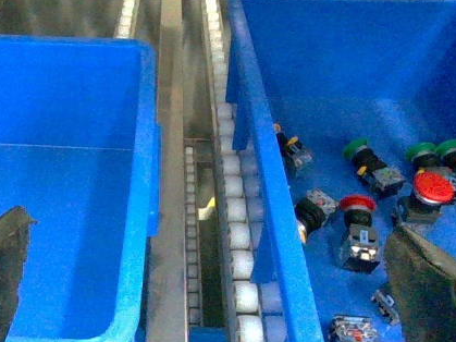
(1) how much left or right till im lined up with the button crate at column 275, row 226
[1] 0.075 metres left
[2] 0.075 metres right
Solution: [2] 0.075 metres right
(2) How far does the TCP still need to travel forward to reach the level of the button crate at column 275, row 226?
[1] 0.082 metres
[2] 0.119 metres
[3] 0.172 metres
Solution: [3] 0.172 metres
